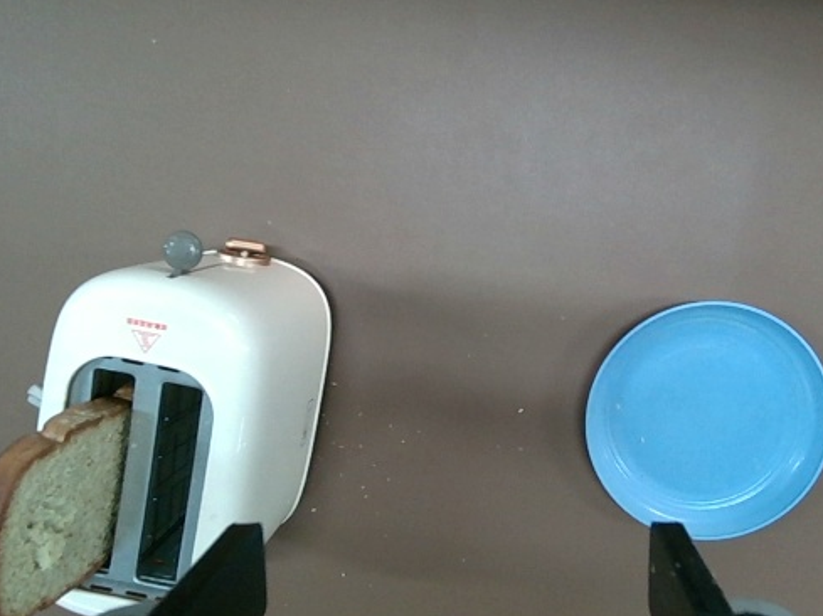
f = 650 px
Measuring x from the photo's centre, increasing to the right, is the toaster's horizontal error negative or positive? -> negative
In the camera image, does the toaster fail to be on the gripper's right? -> yes
